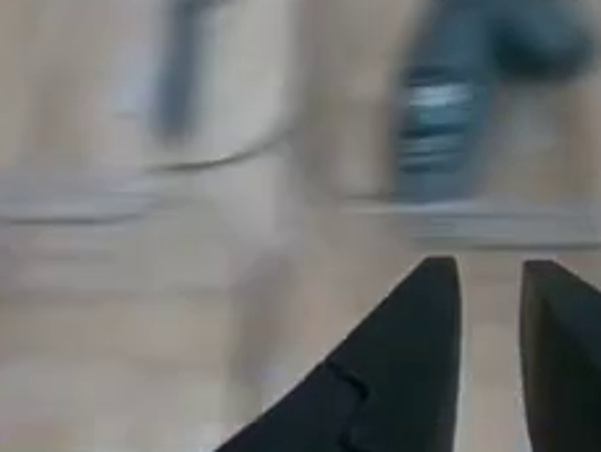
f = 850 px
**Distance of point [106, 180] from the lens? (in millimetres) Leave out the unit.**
419

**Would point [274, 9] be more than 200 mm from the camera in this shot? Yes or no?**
Yes.

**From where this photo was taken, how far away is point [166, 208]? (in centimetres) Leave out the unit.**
41.0

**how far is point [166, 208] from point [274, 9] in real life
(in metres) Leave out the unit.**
0.137

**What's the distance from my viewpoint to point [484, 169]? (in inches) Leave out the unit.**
15.9

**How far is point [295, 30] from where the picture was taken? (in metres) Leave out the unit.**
0.464

